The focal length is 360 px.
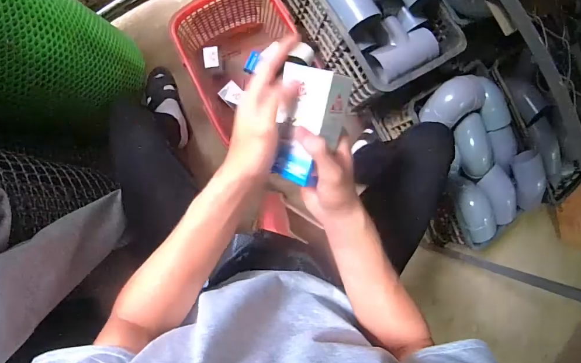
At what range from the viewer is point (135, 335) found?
33.7cm

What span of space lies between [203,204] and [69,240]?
22.8cm

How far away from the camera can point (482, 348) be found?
1.110ft

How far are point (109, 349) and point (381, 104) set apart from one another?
94.6 centimetres

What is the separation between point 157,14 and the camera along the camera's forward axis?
109.7 cm

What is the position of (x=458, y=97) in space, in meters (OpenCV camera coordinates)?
(0.460, -0.211, 0.874)

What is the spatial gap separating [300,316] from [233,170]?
199 mm

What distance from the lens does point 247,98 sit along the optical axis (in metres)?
0.375

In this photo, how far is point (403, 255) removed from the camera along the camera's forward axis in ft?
3.684

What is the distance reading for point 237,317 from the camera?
1.154 feet

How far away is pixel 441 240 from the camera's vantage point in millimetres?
1037

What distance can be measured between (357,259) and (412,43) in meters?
0.652

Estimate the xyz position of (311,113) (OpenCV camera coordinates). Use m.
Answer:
(0.023, -0.070, 0.368)

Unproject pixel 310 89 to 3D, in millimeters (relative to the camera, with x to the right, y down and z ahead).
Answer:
(22, -94, 364)

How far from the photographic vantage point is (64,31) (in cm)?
62.7

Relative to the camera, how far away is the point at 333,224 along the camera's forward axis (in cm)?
41.8
